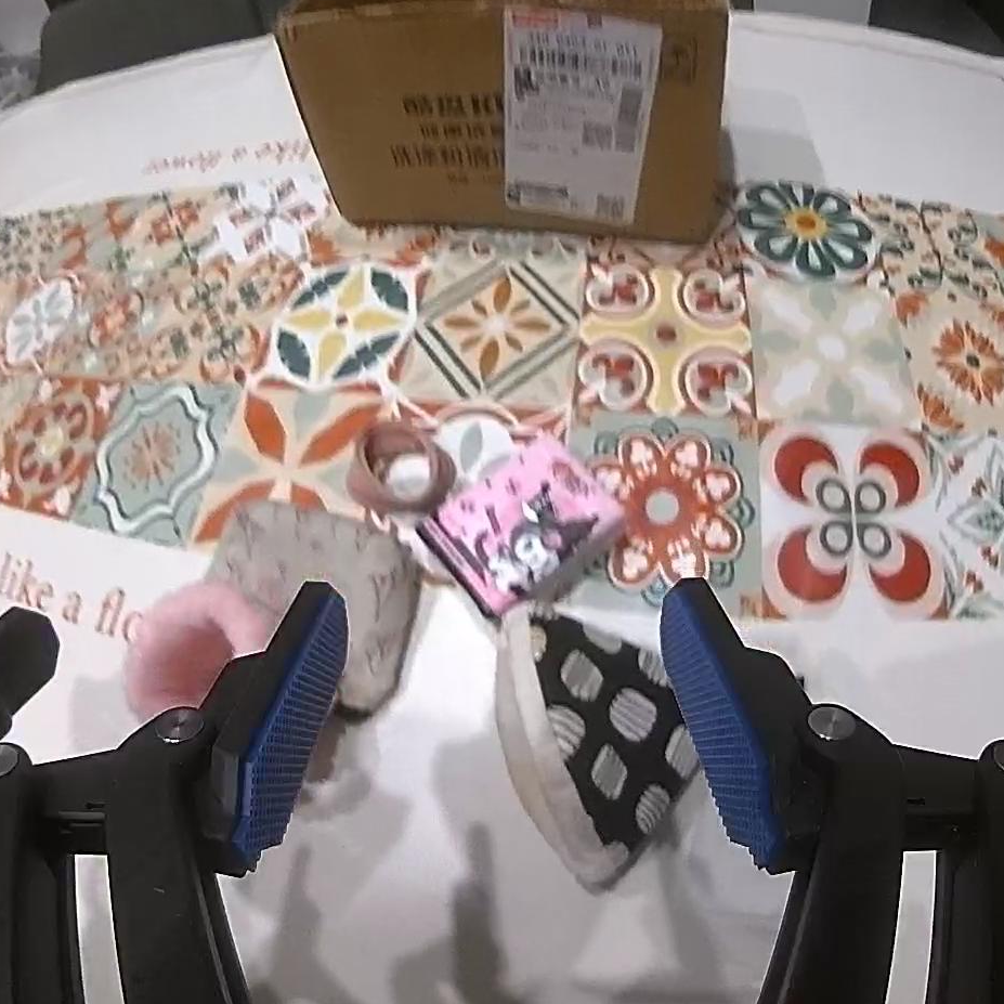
deeper of the box at pixel x=590, y=35 and the pot holder at pixel x=590, y=724 - the box
the fuzzy pink towel at pixel x=199, y=626 z-depth - 22.2 centimeters
width of the pink tissue pack at pixel x=536, y=519 in scene - 6.8 centimeters
Euclidean distance the fuzzy pink towel at pixel x=199, y=626 to the pink tissue pack at pixel x=536, y=519 - 13.6 centimeters
